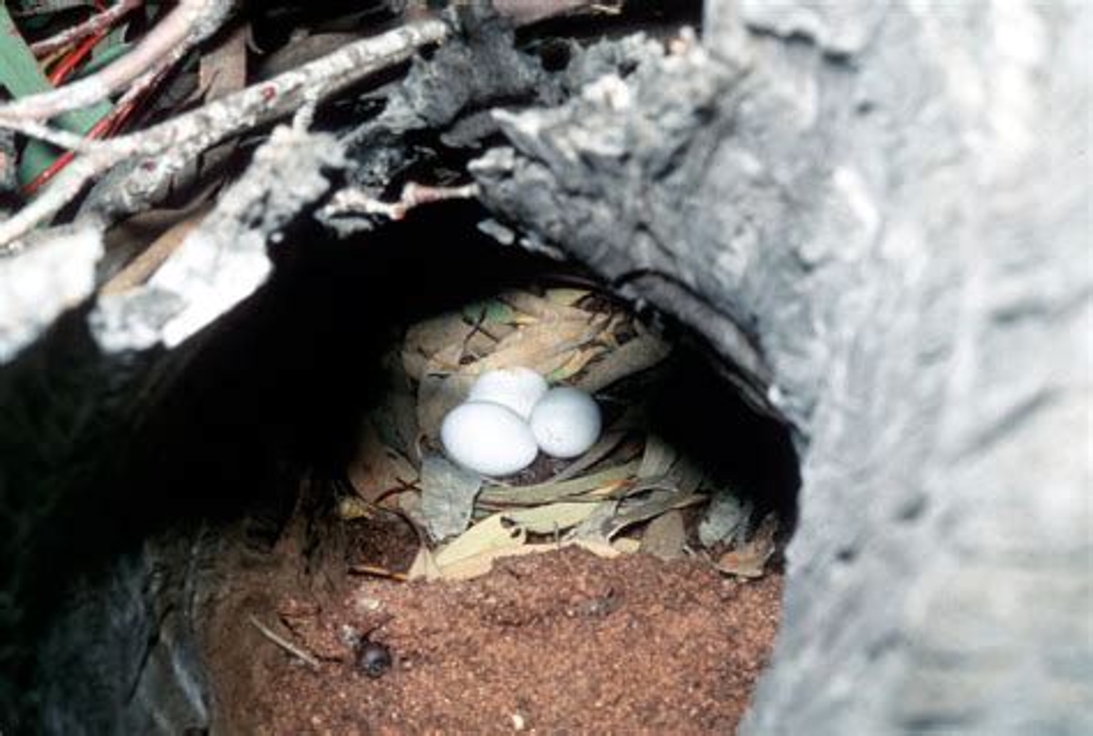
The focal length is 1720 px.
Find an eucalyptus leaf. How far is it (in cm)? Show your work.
Pixel: (448, 497)
Edge pixels: (446, 460), (448, 536)
Size in the image = sqrt((448 - 446)^2 + (536 - 460)^2) = 76 px
True size: about 2.2 cm
Distance = focal length * true size / size in the image = 1720 * 2.2 / 76 = 49.8 cm
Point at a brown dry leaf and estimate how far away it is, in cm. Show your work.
Pixel: (559, 487)
Edge pixels: (478, 499), (635, 471)
Size in the image = sqrt((635 - 478)^2 + (499 - 471)^2) = 159 px
True size: about 4.7 cm
Distance = focal length * true size / size in the image = 1720 * 4.7 / 159 = 50.8 cm
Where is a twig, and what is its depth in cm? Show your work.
Pixel: (393, 208)
Edge pixels: (323, 208), (476, 192)
Size in the image = sqrt((476 - 323)^2 + (208 - 192)^2) = 154 px
True size: about 3.2 cm
Distance = focal length * true size / size in the image = 1720 * 3.2 / 154 = 35.7 cm
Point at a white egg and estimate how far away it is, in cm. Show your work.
Pixel: (487, 439)
Edge pixels: (441, 425), (538, 453)
Size in the image = sqrt((538 - 441)^2 + (453 - 425)^2) = 101 px
True size: about 2.9 cm
Distance = focal length * true size / size in the image = 1720 * 2.9 / 101 = 49.4 cm
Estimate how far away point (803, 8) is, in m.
0.31
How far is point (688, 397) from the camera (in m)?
0.50
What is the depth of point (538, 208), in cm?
34.5
